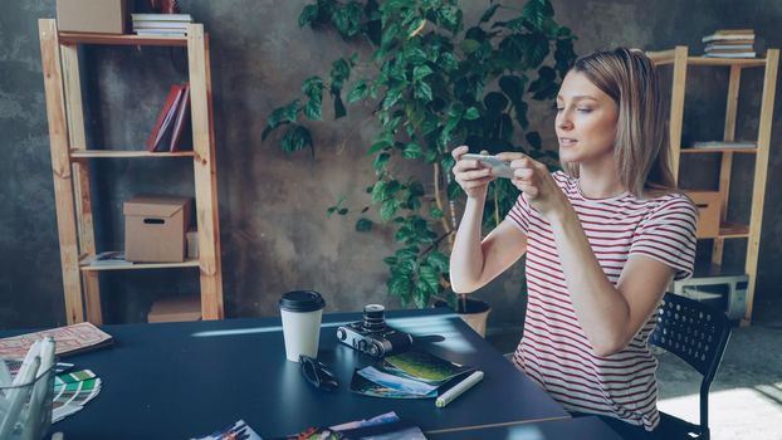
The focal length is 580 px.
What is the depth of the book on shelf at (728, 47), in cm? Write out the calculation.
Edge pixels: (704, 48), (753, 47)
Physical size: about 31.4 cm
Size in the image = sqrt((753 - 704)^2 + (48 - 47)^2) = 49 px
Depth = focal length * physical size / size in the image = 580 * 31.4 / 49 = 371.7 cm
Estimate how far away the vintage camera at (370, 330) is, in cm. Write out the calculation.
Edge pixels: (364, 306), (405, 349)
Physical size: about 15.0 cm
Size in the image = sqrt((405 - 364)^2 + (349 - 306)^2) = 59 px
Depth = focal length * physical size / size in the image = 580 * 15.0 / 59 = 147.5 cm
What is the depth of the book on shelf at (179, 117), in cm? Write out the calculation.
Edge pixels: (188, 83), (173, 151)
Physical size: about 35.7 cm
Size in the image = sqrt((188 - 173)^2 + (151 - 83)^2) = 70 px
Depth = focal length * physical size / size in the image = 580 * 35.7 / 70 = 295.8 cm
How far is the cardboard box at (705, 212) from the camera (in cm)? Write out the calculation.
Edge pixels: (704, 191), (704, 239)
Physical size: about 31.6 cm
Size in the image = 239 - 191 = 48 px
Depth = focal length * physical size / size in the image = 580 * 31.6 / 48 = 381.8 cm
